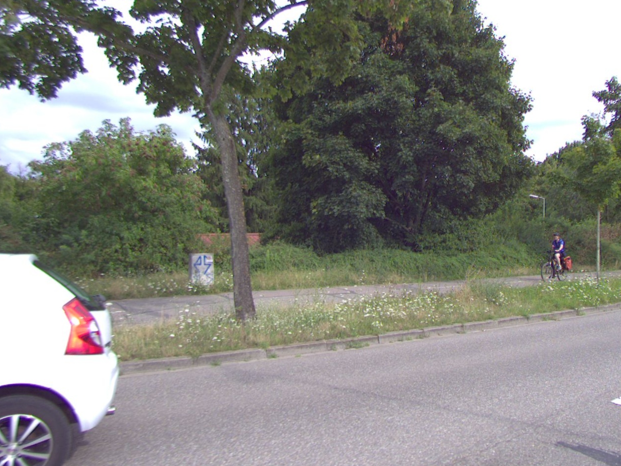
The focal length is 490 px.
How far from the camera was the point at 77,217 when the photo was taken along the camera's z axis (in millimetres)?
15364

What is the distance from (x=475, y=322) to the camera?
931 cm

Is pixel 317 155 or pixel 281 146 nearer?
pixel 317 155

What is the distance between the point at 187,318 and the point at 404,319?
3.98 m

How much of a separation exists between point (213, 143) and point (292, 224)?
2259 cm

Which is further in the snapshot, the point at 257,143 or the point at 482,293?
the point at 257,143

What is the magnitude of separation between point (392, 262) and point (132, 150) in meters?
9.32

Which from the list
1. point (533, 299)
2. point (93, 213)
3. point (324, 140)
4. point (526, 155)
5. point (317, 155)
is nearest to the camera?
point (533, 299)

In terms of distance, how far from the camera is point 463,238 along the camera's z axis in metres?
20.0

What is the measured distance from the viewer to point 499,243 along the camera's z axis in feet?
70.8

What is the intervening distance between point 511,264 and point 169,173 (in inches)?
576

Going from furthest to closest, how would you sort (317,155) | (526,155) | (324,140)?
1. (526,155)
2. (324,140)
3. (317,155)

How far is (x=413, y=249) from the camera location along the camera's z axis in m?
19.9

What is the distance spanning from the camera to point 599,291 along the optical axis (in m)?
12.4

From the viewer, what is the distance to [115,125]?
15.0 metres

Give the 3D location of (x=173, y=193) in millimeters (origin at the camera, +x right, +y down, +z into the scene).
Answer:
(-4149, -1148, 15564)

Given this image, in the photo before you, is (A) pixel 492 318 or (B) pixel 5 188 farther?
(B) pixel 5 188

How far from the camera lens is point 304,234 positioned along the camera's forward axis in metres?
19.3

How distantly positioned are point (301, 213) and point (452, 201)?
8387 millimetres

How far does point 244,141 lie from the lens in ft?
143

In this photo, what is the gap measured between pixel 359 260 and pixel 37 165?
33.0 feet

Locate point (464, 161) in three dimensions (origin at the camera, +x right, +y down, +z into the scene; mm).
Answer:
(5508, -2460, 17113)

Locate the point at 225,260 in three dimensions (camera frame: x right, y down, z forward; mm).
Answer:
(-2625, 836, 15624)
